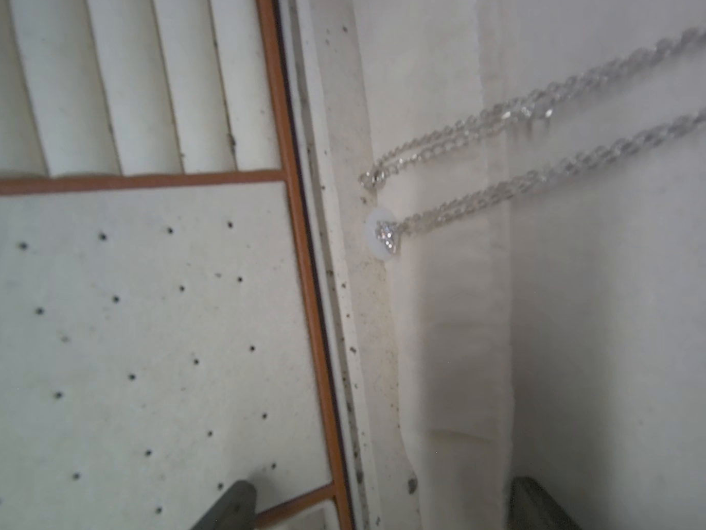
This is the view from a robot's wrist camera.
> Give me the range from the camera to the spot at [73, 92].
3.8 inches
> The spot at [266, 517] nearer to the lens than the spot at [95, 343]?
No
> Need to know if the spot at [227, 263] is further from the camera than the spot at [651, 270].
Yes
> What's the distance to the spot at [180, 318] from the camera position?
4.1 inches
